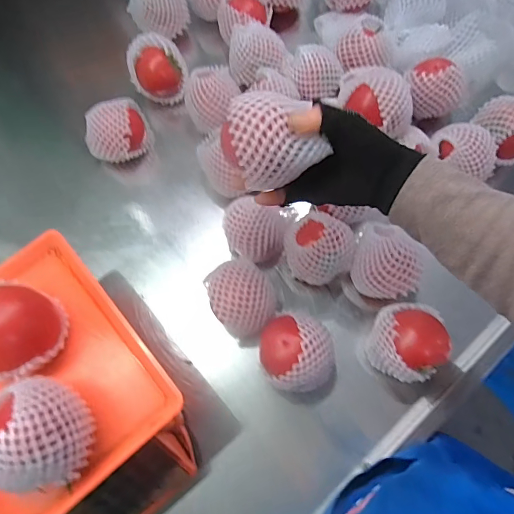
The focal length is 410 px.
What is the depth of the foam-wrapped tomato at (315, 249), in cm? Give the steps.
Opposite edges: (319, 212), (319, 286)
Physical size ≈ 9.1 cm
Apparent size = 286 - 212 = 74 px
Depth = focal length × physical size / apparent size = 410 × 9.1 / 74 = 50.4 cm
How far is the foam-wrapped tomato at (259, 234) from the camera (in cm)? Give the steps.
Opposite edges: (252, 195), (252, 262)
Physical size ≈ 8.3 cm
Apparent size = 262 - 195 = 67 px
Depth = focal length × physical size / apparent size = 410 × 8.3 / 67 = 50.8 cm
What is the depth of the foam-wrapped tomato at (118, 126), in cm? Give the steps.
Opposite edges: (85, 135), (152, 135)
Physical size ≈ 9.7 cm
Apparent size = 152 - 85 = 67 px
Depth = focal length × physical size / apparent size = 410 × 9.7 / 67 = 59.4 cm
